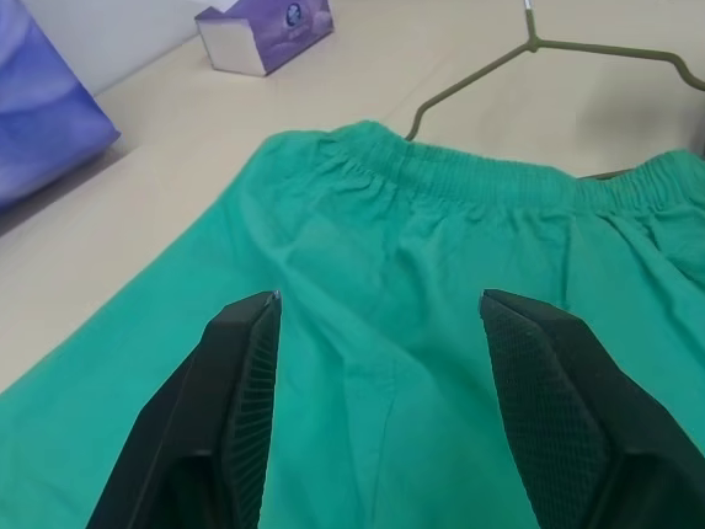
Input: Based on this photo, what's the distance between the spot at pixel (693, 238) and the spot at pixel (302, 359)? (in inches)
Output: 7.2 inches.
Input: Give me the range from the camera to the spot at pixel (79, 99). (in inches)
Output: 15.5 inches.
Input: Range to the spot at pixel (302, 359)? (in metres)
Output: 0.214 metres.
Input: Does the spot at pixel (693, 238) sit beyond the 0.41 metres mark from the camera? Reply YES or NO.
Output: NO.
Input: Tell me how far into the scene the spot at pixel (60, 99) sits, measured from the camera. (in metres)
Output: 0.384 metres.
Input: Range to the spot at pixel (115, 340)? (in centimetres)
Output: 25.1 centimetres.
